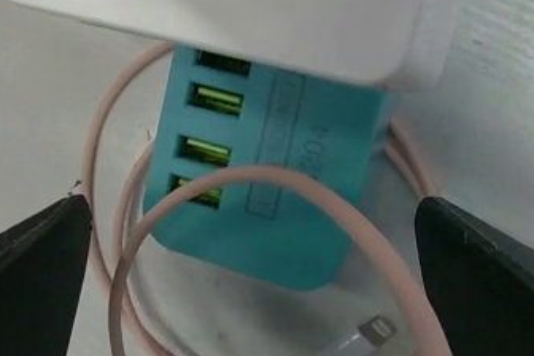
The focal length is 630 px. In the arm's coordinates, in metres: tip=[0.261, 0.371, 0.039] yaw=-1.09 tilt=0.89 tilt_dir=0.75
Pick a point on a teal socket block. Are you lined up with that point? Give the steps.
Teal socket block: pixel (232, 112)
Spot straight below the gripper: (251, 213)
Offset right in the image ≈ -0.003 m
Offset up in the image ≈ 0.024 m
Image right, in the arm's axes = (cos(yaw), sin(yaw)) = (cos(-1.09), sin(-1.09)) = (0.462, -0.887)
Image up, in the arm's axes = (-sin(yaw), cos(yaw)) = (0.887, 0.462)
Move = offset right × image right + offset up × image up = -0.003 × (0.462, -0.887) + 0.024 × (0.887, 0.462) = (0.020, 0.014) m
New position = tip + move = (0.261, 0.371) + (0.020, 0.014) = (0.281, 0.385) m
Distance to move = √(0.020² + 0.014²) = 0.024 m
Lined up (within 0.02 m)? 0.024 ≥ 0.02, so no
